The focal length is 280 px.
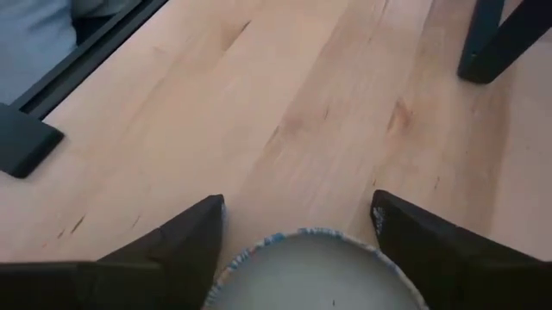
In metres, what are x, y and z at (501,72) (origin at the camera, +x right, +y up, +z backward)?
(0.109, 0.039, -0.132)

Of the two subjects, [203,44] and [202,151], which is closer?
[202,151]

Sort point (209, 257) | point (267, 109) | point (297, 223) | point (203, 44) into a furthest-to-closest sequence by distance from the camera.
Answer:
1. point (203, 44)
2. point (267, 109)
3. point (297, 223)
4. point (209, 257)

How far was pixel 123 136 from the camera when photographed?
126 millimetres

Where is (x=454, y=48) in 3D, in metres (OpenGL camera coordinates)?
(0.099, 0.059, -0.152)

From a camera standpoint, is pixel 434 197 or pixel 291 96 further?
pixel 291 96

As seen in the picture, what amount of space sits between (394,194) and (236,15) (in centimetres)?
13.1

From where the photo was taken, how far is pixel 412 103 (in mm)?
135

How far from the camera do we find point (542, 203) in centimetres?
11.2

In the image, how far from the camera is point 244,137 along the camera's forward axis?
4.95 inches

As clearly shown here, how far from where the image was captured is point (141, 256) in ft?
0.197

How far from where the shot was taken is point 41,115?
0.431 ft

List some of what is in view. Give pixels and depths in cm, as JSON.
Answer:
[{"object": "small white candle", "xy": [315, 271], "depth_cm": 6.9}]

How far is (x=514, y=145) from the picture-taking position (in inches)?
4.91

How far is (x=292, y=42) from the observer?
0.154 meters

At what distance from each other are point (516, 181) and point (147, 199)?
0.504 feet

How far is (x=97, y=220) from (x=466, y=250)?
4.79 inches

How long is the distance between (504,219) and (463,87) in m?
0.067
